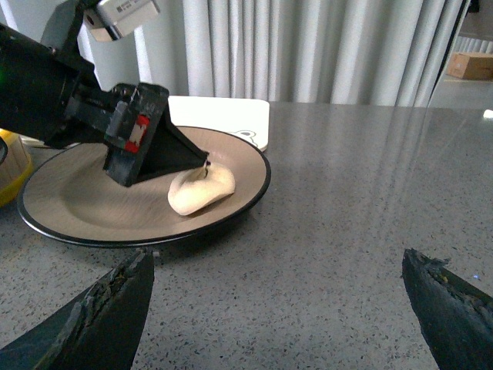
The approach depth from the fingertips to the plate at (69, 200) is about 6 in.
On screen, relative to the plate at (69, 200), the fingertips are lower.
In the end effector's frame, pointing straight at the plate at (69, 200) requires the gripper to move down.
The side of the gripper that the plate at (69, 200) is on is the left.
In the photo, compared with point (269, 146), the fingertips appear lower.
